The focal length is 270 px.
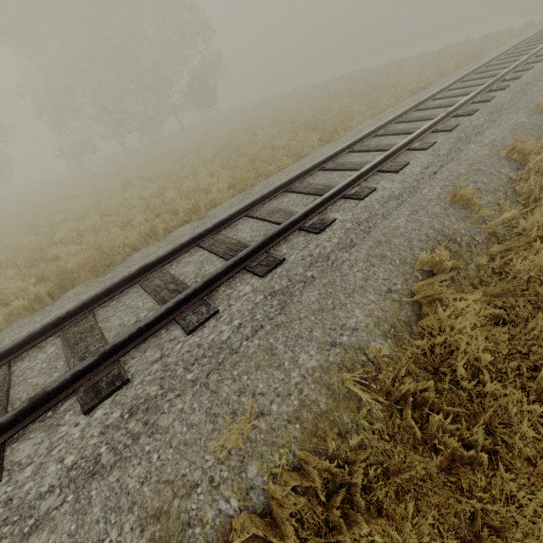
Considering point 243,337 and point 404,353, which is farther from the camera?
point 243,337

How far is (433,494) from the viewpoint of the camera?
1.93 metres

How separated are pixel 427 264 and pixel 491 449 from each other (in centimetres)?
192

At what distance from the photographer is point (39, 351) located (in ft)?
12.7

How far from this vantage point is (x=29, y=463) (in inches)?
98.0

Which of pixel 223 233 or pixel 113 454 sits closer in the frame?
pixel 113 454

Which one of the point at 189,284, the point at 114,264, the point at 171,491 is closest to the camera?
the point at 171,491

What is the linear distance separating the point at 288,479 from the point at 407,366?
1.47 meters

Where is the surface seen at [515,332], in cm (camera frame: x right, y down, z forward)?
(234, 58, 260)

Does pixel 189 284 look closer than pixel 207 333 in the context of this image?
No

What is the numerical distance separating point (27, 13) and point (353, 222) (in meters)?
32.1

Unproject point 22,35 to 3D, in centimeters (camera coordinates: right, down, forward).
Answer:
(-1915, -1817, 2088)

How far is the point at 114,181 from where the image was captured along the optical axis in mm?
15484

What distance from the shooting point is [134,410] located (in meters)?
2.70

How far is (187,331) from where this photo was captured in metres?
3.26

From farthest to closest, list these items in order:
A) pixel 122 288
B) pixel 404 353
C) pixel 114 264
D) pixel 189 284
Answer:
pixel 114 264 > pixel 122 288 > pixel 189 284 > pixel 404 353

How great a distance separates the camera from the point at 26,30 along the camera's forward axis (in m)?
20.2

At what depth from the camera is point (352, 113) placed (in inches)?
466

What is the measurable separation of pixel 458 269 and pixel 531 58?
12556mm

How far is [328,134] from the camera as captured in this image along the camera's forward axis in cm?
998
